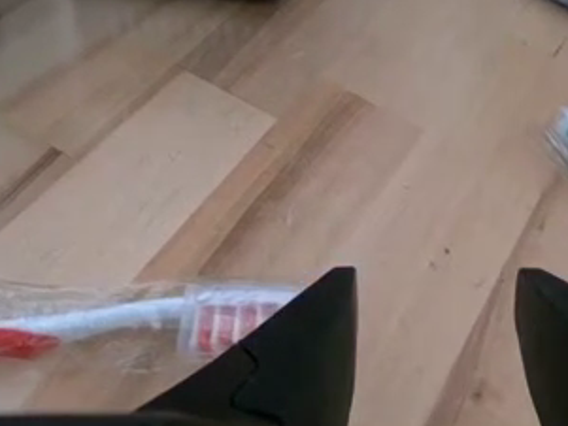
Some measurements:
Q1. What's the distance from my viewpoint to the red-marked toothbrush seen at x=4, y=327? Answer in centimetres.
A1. 16.9 cm

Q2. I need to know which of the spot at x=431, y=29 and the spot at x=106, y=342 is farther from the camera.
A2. The spot at x=431, y=29

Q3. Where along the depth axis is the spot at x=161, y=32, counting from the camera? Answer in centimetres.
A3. 24.1 cm

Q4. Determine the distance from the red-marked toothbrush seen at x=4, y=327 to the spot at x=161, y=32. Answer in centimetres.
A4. 12.4 cm

